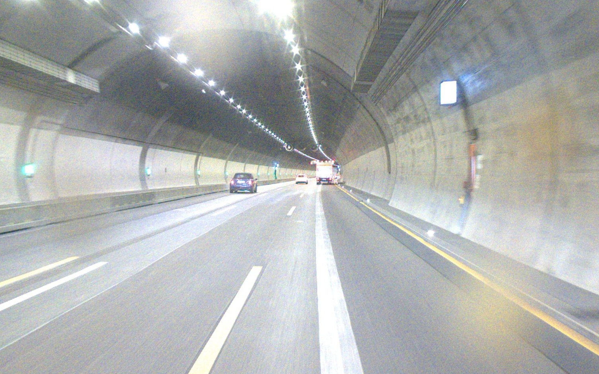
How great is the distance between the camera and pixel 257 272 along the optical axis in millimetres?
9932

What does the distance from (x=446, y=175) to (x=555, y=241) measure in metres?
8.87

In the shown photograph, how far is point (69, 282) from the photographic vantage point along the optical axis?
9044 millimetres

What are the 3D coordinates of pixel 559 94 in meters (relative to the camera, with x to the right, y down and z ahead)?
(4.00, -1.36, 9.65)

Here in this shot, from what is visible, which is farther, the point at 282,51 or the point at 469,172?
the point at 282,51

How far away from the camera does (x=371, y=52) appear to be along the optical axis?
1973 centimetres

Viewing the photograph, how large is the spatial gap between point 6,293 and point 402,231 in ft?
35.5

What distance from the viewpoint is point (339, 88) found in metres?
38.4

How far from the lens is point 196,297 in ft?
26.2

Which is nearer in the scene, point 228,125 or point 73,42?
point 73,42

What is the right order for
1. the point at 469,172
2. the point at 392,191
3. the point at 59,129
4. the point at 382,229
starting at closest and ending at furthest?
the point at 469,172 < the point at 382,229 < the point at 59,129 < the point at 392,191

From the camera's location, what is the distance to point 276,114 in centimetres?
7463

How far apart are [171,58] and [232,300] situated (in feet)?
92.6

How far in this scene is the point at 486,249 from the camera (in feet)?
40.3

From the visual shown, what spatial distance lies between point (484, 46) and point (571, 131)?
134 inches

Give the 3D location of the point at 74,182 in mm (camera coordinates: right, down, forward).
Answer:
(-11651, -259, 33798)

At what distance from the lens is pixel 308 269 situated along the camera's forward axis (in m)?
10.3

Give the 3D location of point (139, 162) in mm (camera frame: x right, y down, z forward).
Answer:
(-11349, -1674, 45998)

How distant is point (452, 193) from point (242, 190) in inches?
1127

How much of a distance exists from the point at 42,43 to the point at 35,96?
10.9 feet

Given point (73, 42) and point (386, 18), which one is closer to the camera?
point (386, 18)

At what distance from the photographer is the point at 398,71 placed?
67.2 ft

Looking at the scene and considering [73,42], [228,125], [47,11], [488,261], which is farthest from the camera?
[228,125]
